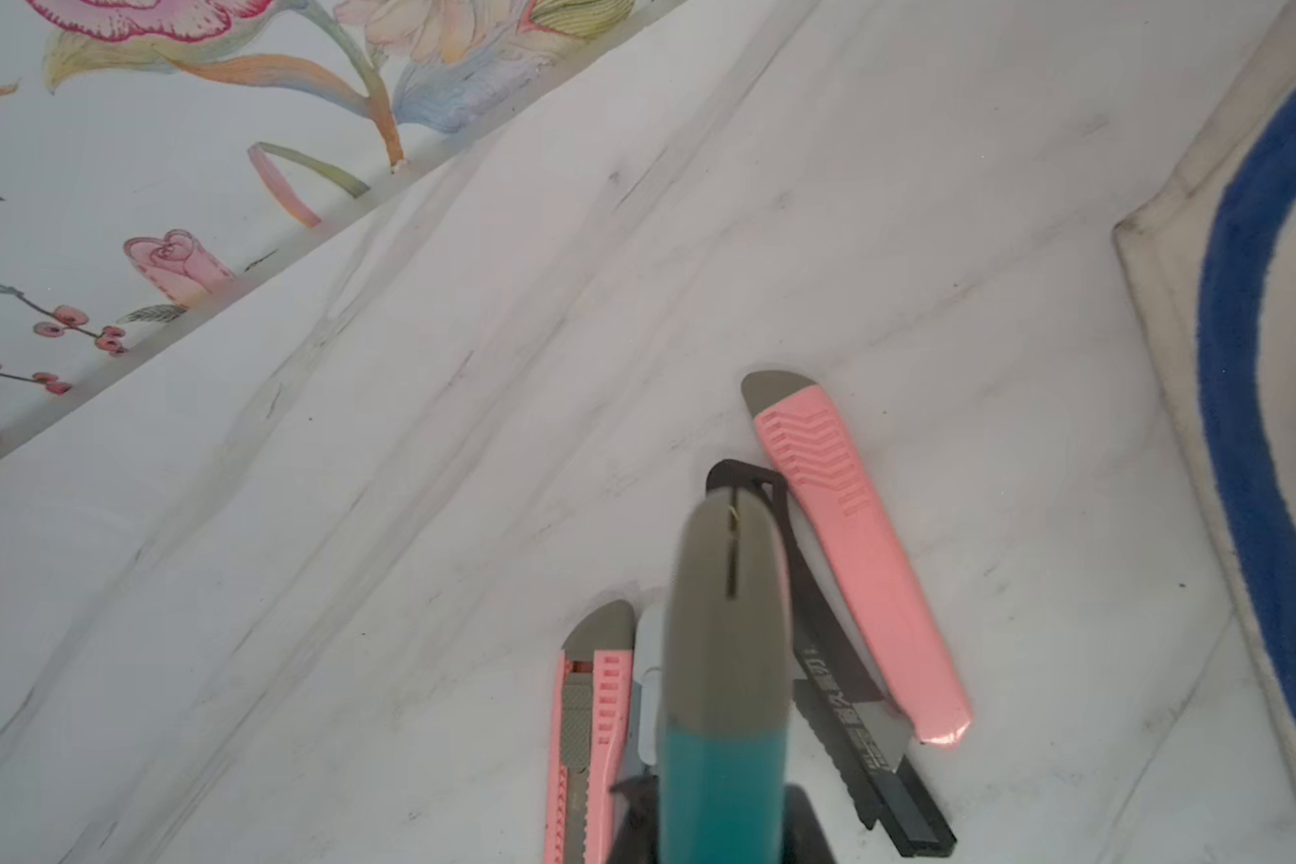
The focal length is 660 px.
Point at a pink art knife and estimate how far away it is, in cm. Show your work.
Location: (807, 440)
Endpoints: (833, 569), (896, 536)
Size in the image = √((896 - 833)² + (569 - 536)²) = 71 px
Physical size ≈ 2.8 cm
Distance = focal length × physical size / size in the image = 660 × 2.8 / 71 = 26.0 cm
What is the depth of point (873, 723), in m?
0.244
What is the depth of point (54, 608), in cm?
40.0
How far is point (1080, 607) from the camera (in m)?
0.247
